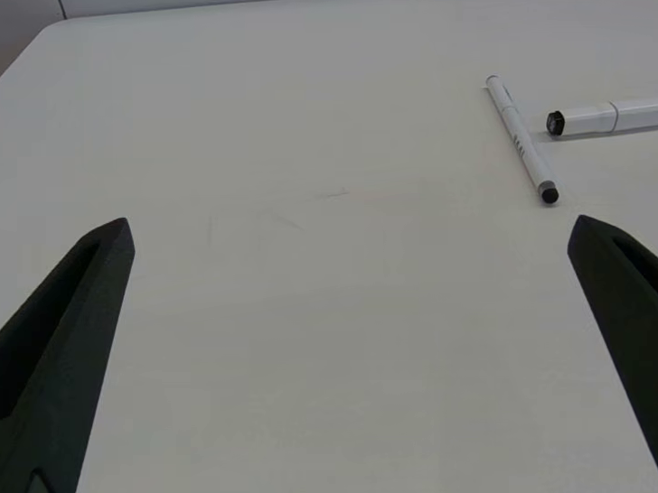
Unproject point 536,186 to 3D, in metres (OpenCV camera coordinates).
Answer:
(0.111, -0.032, 0.316)

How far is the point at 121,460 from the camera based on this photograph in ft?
0.676

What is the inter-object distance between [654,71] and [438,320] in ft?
0.949

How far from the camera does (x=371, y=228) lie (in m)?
0.300

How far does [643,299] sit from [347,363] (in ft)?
0.498

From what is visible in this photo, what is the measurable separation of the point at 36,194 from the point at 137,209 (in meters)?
0.070

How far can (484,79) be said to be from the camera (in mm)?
422

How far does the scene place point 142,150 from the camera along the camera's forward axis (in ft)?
1.237

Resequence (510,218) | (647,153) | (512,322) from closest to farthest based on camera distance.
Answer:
(512,322)
(510,218)
(647,153)

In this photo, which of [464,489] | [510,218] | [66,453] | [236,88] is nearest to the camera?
[66,453]

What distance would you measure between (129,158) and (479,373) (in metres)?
0.257

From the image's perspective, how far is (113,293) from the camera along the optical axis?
10.4 centimetres

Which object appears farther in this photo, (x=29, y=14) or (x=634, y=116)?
(x=29, y=14)

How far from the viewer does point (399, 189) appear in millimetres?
325

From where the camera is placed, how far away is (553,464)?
19.6 centimetres

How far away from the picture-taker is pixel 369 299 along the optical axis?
0.262 metres

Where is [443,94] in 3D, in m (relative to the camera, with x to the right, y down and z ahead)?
(0.079, -0.105, 0.409)

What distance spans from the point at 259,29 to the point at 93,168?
237 millimetres

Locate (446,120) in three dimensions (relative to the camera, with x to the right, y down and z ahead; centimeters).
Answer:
(7.5, -8.1, 38.1)

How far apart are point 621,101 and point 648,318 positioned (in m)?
0.307

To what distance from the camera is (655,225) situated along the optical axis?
28.9 centimetres

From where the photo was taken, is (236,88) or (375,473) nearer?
(375,473)
